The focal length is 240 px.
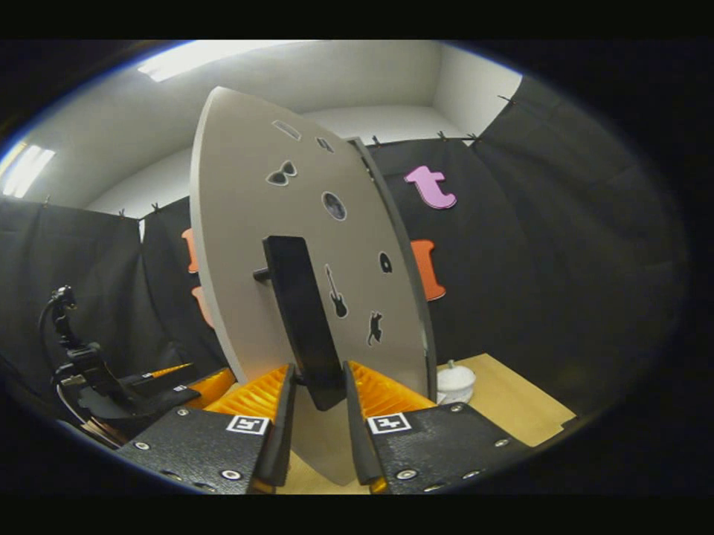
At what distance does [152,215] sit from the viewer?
588 mm

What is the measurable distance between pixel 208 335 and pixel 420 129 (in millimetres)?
1756

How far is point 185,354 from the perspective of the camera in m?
0.560

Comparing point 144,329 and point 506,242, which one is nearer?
point 144,329

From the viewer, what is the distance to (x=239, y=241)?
0.109 meters

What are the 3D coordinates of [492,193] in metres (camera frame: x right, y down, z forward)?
(0.594, -0.353, 0.850)

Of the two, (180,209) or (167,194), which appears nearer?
(180,209)

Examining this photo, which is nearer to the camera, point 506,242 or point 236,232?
point 236,232

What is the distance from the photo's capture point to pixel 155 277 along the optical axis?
1.835 ft

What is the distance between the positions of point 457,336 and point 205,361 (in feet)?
2.846

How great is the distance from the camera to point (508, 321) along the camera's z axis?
31.05 inches

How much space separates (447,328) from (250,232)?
80.8 centimetres

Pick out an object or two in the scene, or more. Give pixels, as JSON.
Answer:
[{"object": "small white pot", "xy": [455, 383]}, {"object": "dark door handle", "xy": [304, 319]}]

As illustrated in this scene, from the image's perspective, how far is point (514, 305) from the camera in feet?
2.610

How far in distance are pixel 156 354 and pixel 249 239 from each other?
77.2cm

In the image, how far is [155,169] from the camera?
43.61 inches

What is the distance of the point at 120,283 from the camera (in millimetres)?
491

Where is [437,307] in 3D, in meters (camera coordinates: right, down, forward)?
(0.286, 0.156, 0.785)
